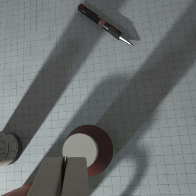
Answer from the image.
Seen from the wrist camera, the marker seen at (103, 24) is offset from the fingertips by 2.0 inches to the right.
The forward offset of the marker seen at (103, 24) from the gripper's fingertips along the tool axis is 8.9 inches.
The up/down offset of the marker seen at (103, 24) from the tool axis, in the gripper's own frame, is 6.4 inches up.
